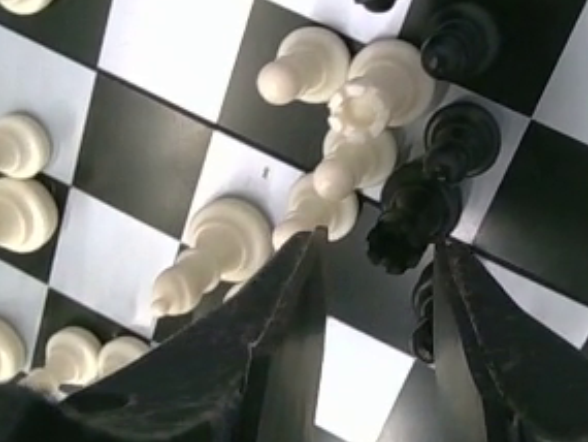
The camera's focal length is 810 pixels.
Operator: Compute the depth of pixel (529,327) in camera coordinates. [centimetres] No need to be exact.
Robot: From the viewpoint of this photo, pixel (529,327) is 10 cm away.
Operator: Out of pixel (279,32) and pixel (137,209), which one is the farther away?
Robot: Ranking pixel (279,32) and pixel (137,209) by depth, the farther comes out as pixel (137,209).
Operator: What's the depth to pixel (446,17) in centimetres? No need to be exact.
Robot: The estimated depth of pixel (446,17) from the camera is 15 cm.
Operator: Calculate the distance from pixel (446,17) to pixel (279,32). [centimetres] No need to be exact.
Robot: The vector from pixel (446,17) to pixel (279,32) has a length of 4 cm.
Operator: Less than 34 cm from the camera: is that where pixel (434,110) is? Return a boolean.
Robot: true
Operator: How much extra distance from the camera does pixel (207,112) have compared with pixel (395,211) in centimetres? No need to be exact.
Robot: Seen from the camera, pixel (207,112) lies further off than pixel (395,211) by about 3 cm.
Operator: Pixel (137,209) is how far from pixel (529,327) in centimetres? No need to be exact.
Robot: A straight line from pixel (529,327) to pixel (137,209) would be 13 cm long.
